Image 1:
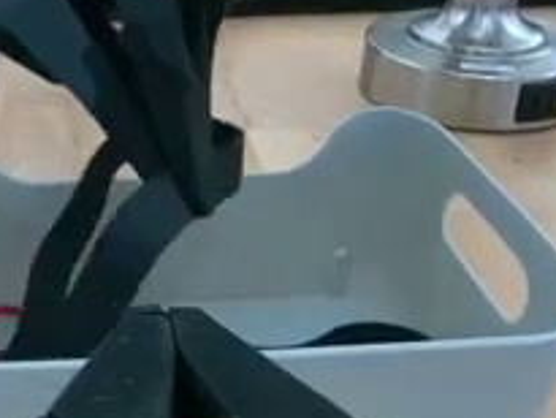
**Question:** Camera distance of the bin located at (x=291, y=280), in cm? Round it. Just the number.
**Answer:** 34

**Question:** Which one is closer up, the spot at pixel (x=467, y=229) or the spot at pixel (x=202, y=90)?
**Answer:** spot at pixel (x=202, y=90)

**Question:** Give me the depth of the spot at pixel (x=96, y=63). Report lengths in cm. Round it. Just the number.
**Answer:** 24

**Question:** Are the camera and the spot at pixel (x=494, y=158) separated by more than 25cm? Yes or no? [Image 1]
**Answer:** yes

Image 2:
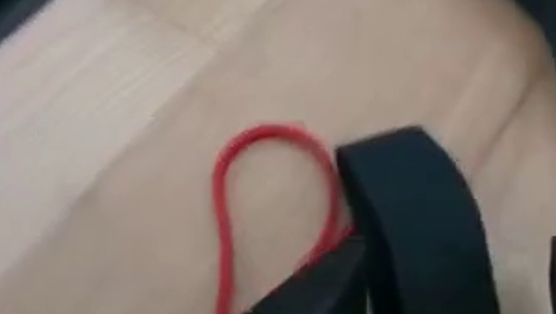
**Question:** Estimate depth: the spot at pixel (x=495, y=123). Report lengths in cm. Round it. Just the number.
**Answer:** 12

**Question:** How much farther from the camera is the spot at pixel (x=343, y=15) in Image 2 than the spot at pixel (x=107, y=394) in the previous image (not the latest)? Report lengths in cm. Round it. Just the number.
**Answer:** 5

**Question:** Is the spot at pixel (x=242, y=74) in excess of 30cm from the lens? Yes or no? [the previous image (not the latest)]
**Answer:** yes

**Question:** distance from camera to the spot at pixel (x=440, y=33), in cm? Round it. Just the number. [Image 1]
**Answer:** 51

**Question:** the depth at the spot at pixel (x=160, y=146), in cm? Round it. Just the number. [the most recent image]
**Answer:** 13

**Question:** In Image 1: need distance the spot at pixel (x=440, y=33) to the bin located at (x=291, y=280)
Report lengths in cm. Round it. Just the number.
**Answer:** 23

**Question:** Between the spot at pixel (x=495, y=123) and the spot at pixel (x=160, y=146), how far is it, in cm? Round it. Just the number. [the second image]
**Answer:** 7

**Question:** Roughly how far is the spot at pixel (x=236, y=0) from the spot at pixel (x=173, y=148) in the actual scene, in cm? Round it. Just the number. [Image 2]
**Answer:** 4

